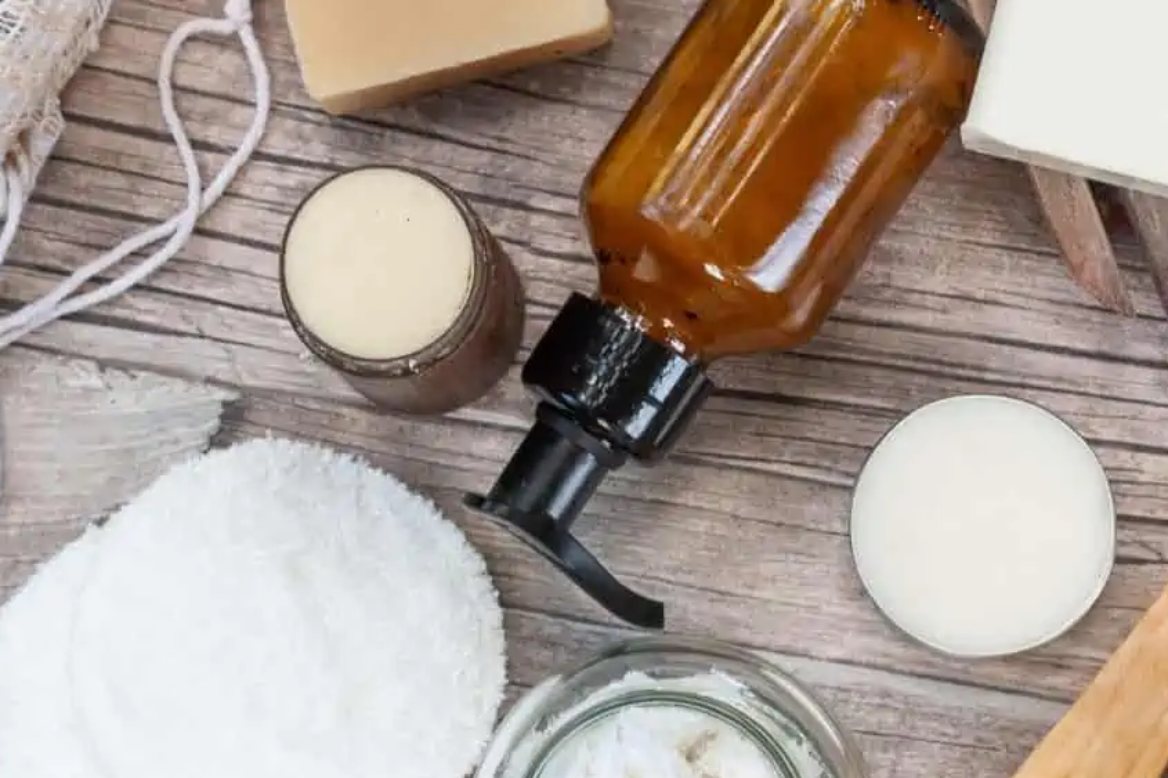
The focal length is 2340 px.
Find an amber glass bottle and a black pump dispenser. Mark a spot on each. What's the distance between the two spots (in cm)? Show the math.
Amber glass bottle: at (736, 205), depth ≈ 40.2 cm
Black pump dispenser: at (590, 435), depth ≈ 40.4 cm
Offset in the image plane ≈ 4.7 cm
Depth offset = 40.4 - 40.2 = 0.2 cm
Straight-line distance = √(offset in the image plane² + depth offset²) = √(4.7² + 0.2²) = 4.7 cm
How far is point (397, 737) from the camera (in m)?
0.429
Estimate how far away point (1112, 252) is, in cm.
44.1
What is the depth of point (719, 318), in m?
0.411
